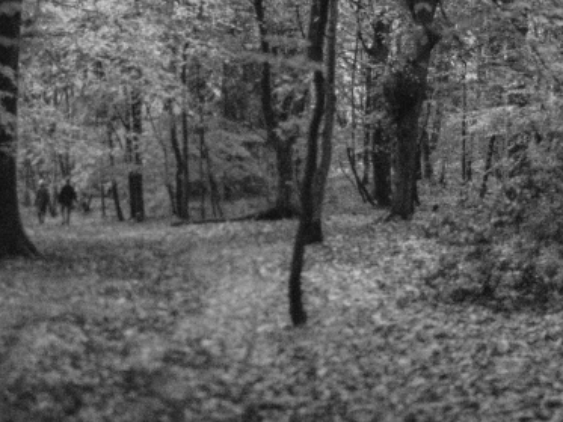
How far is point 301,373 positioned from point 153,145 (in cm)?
3201

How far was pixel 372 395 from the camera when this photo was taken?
8.93 m

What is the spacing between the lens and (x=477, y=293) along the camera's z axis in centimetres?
1335

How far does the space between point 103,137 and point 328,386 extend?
31.7 metres

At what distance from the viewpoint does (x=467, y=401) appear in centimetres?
853

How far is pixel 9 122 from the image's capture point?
16.5 meters

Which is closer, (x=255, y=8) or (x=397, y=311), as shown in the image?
(x=397, y=311)

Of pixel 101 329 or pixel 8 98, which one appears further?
pixel 8 98

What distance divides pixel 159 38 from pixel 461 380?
1595 cm

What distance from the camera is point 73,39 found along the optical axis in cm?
2251

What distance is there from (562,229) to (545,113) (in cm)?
170

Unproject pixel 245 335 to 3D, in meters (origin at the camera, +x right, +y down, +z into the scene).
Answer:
(-0.45, 1.52, 11.77)

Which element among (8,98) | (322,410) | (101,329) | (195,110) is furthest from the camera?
(195,110)

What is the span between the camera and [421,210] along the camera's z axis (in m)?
29.2

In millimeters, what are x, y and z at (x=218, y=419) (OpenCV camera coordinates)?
(-548, 1790, 8248)

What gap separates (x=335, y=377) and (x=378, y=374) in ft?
1.40

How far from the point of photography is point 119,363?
31.5 feet

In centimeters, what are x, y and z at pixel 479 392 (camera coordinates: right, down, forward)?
(177, 163, 878)

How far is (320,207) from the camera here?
20954mm

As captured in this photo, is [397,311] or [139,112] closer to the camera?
[397,311]

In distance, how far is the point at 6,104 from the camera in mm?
18209

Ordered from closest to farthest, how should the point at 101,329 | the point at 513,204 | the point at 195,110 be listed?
the point at 101,329 < the point at 513,204 < the point at 195,110

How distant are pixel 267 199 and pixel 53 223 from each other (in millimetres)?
9347
